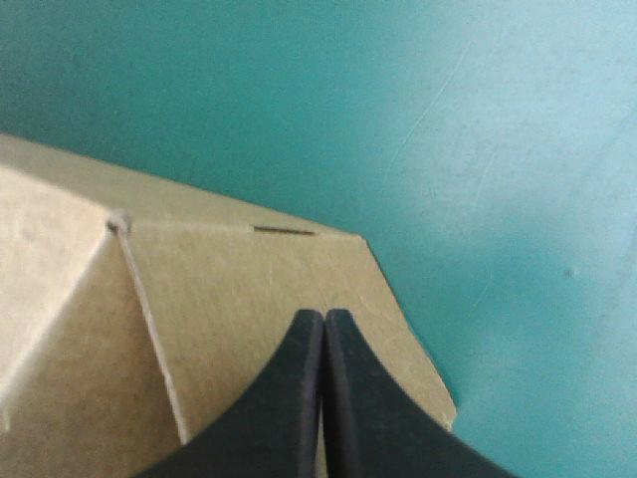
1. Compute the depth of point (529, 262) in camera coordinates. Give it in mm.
Point (529, 262) sits about 244 mm away.
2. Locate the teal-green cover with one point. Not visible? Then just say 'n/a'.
(478, 119)
